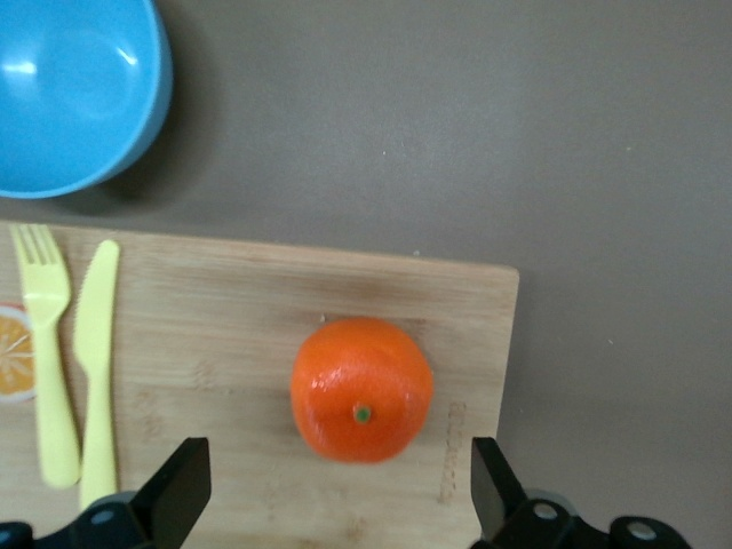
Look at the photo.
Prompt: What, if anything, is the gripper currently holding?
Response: The gripper is not holding anything.

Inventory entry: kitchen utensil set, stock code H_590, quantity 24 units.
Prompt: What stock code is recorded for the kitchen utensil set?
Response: H_590

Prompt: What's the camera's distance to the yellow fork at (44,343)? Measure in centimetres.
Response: 25.3cm

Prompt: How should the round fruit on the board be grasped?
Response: Gently, around its sides.

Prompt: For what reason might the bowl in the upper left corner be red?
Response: The bowl in the upper left corner is blue, not red.

